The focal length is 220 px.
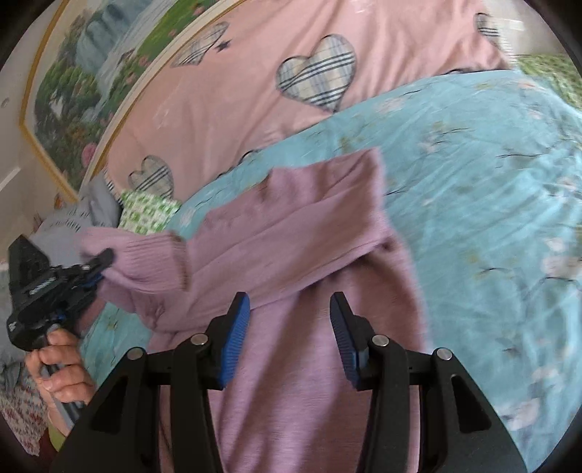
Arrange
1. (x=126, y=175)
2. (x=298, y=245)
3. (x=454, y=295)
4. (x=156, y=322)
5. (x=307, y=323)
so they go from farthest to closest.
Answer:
(x=126, y=175), (x=156, y=322), (x=298, y=245), (x=307, y=323), (x=454, y=295)

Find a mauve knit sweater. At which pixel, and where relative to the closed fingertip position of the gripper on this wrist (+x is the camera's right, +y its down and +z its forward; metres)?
(309, 346), offset (0.019, 0.066, 0.070)

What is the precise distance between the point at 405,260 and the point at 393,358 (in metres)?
0.15

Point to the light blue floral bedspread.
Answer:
(491, 181)

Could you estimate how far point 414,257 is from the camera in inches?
7.63

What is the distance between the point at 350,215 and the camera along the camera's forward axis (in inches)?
10.63

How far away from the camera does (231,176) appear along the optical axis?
566 mm

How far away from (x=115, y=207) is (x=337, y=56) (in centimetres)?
87.6

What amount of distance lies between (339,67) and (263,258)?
45.7cm

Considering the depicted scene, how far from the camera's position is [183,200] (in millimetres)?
688

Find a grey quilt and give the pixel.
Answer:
(65, 225)

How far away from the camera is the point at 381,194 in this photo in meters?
0.25

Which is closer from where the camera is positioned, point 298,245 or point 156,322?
point 298,245

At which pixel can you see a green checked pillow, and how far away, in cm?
(145, 215), 64.7 cm

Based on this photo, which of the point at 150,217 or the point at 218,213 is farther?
the point at 150,217

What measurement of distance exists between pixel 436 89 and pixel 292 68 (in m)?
0.32

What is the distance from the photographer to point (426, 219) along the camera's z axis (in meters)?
0.21

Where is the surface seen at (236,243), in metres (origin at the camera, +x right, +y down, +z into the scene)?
(-0.092, 0.006, 0.392)

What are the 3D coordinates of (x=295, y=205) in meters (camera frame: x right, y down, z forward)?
(0.012, -0.056, 0.366)

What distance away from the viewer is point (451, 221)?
7.39 inches

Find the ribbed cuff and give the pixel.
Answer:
(145, 255)

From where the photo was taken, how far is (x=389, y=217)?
0.824 ft
